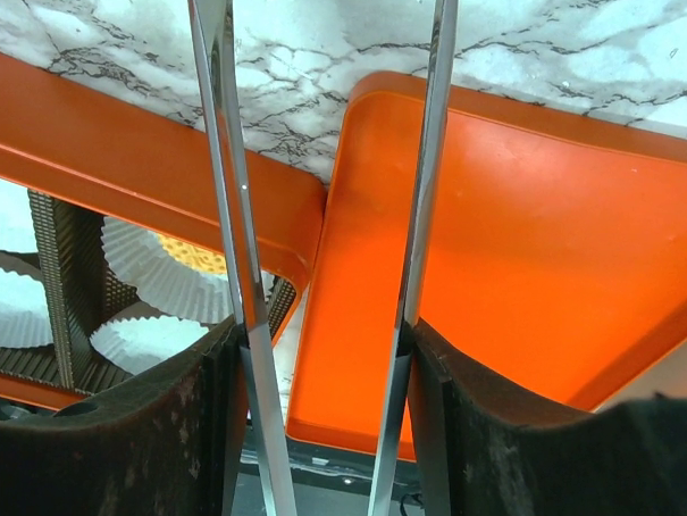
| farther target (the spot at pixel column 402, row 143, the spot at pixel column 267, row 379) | spot at pixel column 402, row 143 |
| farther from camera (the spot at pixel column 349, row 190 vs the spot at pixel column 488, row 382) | spot at pixel column 349, row 190 |
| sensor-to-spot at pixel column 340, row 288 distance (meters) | 0.257 |
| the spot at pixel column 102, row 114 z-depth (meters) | 0.180 |
